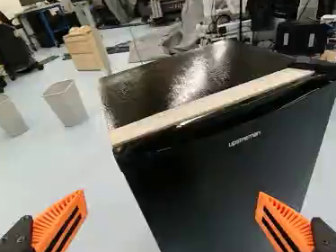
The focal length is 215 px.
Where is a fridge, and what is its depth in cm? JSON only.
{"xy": [228, 186], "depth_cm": 48.3}
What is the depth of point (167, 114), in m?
0.41
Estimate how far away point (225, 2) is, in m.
2.36
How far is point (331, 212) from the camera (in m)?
1.01
